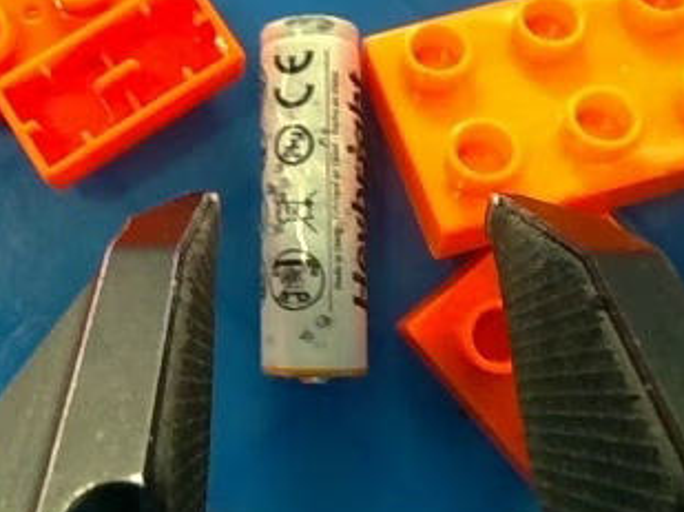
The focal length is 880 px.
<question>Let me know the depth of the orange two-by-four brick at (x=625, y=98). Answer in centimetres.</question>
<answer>11.0 cm.</answer>
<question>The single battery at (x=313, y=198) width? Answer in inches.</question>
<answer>Approximately 0.5 in.</answer>
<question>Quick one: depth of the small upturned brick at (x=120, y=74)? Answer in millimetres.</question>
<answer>Around 120 mm.</answer>
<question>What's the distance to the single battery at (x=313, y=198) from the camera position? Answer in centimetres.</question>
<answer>That's 11.3 cm.</answer>
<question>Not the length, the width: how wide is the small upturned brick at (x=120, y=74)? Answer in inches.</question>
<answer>My estimate is 0.7 in.</answer>
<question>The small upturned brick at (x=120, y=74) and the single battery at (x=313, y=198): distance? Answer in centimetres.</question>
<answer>About 3.1 cm apart.</answer>
